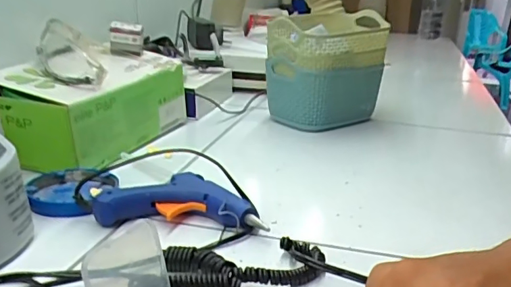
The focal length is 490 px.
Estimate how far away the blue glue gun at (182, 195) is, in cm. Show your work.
Edge pixels: (89, 200), (250, 204)
Physical size ≈ 14.2 cm
Size in the image = √((250 - 89)² + (204 - 200)²) = 161 px
Depth = focal length · physical size / size in the image = 490 · 14.2 / 161 = 43.2 cm
